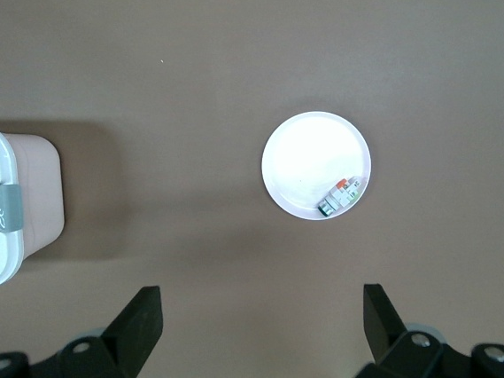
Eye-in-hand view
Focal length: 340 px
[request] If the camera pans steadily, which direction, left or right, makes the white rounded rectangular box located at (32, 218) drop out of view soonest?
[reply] right
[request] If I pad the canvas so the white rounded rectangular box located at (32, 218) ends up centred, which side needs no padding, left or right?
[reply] right
